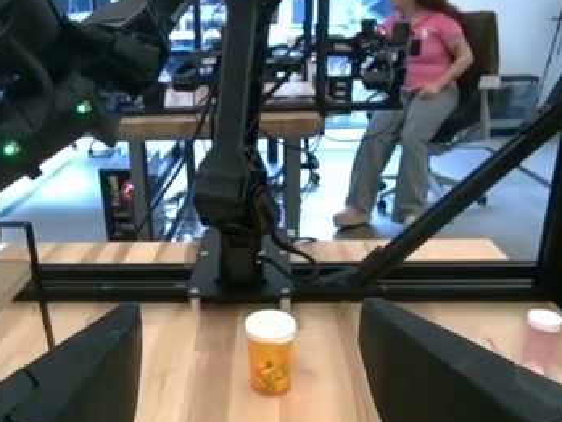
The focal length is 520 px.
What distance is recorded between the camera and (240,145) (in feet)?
1.915

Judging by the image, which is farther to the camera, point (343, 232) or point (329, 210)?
point (329, 210)

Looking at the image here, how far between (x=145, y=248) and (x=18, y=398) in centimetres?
73.7

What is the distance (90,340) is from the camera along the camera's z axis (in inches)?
3.14

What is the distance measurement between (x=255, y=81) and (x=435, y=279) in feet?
1.071

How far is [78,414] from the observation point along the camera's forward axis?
6.4 centimetres

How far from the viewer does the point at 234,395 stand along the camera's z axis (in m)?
0.474

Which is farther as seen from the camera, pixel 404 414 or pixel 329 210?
pixel 329 210

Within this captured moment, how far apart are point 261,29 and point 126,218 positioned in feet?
6.857

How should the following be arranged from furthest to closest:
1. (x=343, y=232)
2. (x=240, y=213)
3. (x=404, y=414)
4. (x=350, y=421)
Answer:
(x=343, y=232) > (x=240, y=213) > (x=350, y=421) > (x=404, y=414)

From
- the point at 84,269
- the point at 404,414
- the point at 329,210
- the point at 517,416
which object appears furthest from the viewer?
the point at 329,210

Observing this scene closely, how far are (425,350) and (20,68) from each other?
0.330 m

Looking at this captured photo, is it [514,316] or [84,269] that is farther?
[84,269]

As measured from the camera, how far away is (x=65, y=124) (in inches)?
13.84

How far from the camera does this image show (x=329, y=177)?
11.803 feet

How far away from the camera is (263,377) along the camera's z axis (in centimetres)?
47.2

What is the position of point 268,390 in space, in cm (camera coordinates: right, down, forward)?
(-1.3, 16.5, 47.5)

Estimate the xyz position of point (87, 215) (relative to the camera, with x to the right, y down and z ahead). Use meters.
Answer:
(-1.182, 0.023, 3.055)

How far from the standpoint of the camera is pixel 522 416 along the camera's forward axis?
0.064m

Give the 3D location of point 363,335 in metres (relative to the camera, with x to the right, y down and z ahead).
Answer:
(0.016, 0.025, 0.107)

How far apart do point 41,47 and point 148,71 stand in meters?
0.088

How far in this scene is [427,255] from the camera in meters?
0.743

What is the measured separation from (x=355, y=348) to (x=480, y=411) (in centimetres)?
49.7
